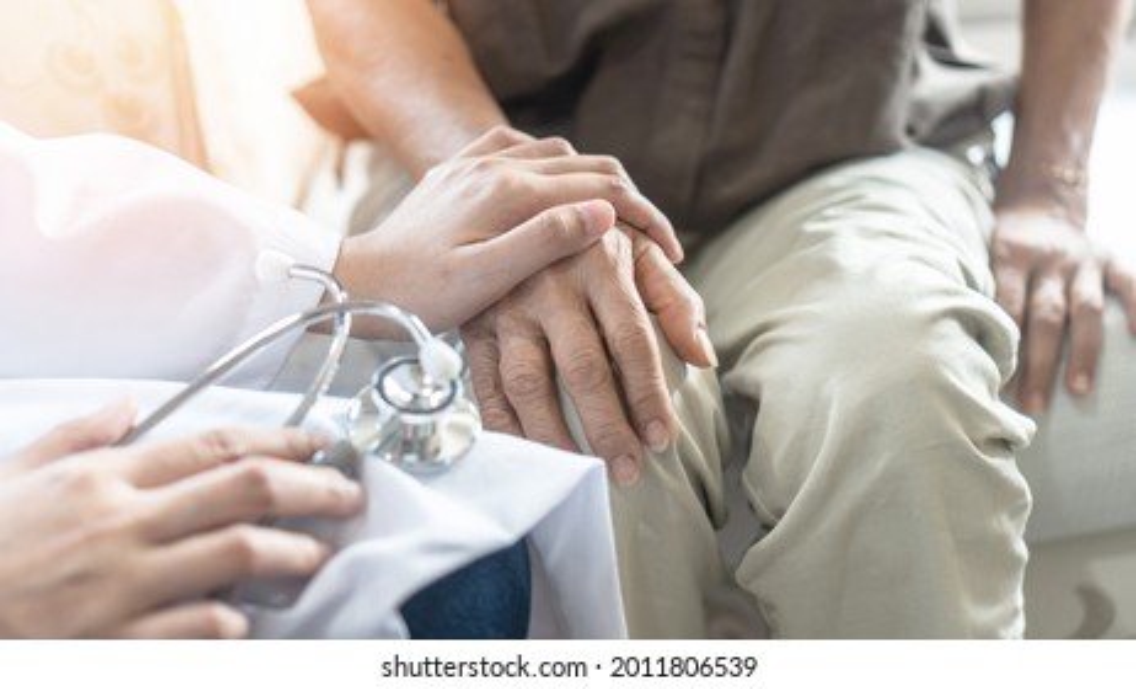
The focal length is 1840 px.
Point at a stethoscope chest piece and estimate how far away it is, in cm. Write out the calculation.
Pixel: (411, 419)
Endpoints: (352, 404), (475, 434)
Size in pixels = √((475 − 352)² + (434 − 404)²) = 127 px
True size ≈ 4.5 cm
Distance from the camera = focal length × true size ÷ size in pixels = 1840 × 4.5 ÷ 127 = 65.2 cm
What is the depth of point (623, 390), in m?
0.757
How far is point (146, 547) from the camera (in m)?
0.607
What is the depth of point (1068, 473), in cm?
82.6
